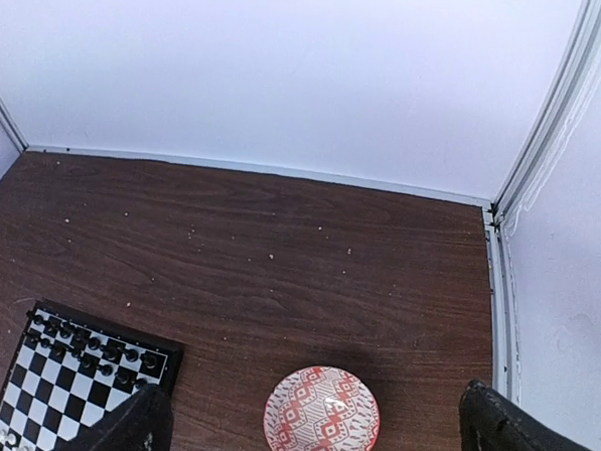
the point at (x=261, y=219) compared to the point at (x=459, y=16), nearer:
the point at (x=459, y=16)
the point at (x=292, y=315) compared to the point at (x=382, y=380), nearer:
the point at (x=382, y=380)
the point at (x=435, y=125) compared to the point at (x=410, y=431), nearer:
the point at (x=410, y=431)
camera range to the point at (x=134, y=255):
50.2 centimetres
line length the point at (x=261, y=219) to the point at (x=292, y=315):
16.7 centimetres
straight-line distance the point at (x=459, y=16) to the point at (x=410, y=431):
50.7 centimetres
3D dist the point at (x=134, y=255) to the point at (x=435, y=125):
51.0 centimetres
